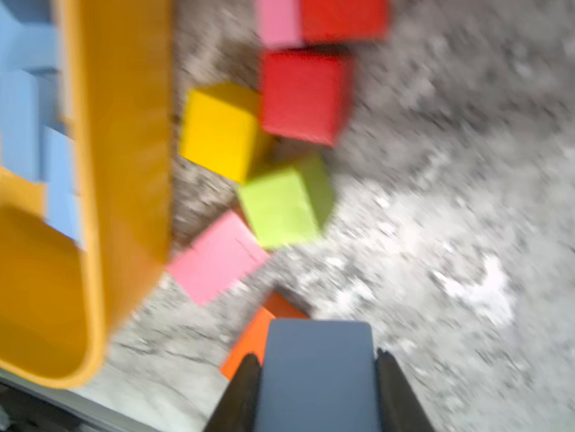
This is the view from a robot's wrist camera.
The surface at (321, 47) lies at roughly 141mm from the camera.
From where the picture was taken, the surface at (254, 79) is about 163mm away.
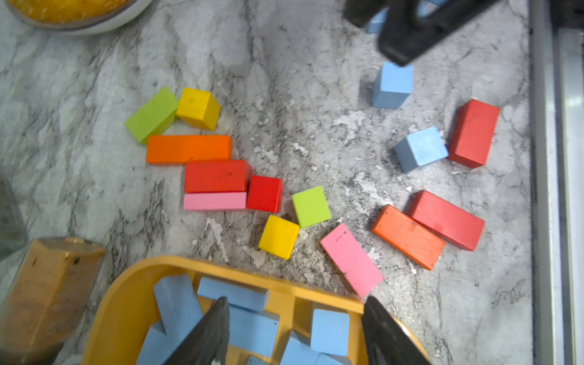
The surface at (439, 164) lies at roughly 226mm from the camera.
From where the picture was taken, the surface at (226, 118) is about 246mm away.
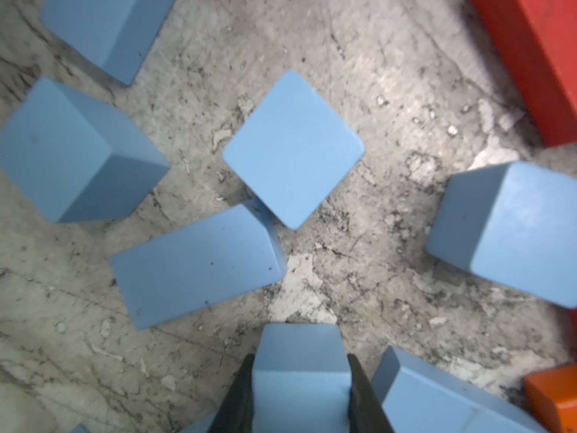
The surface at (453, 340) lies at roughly 92mm from the camera.
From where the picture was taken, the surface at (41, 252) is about 107mm away.
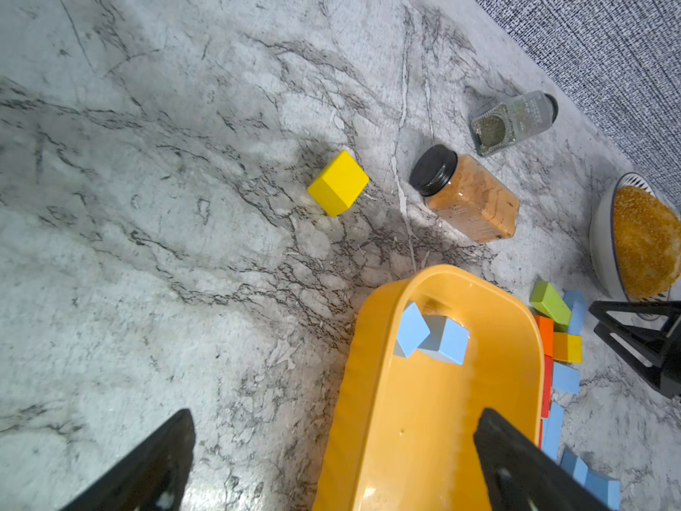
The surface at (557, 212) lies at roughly 396mm from the camera.
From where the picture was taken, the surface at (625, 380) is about 451mm away.
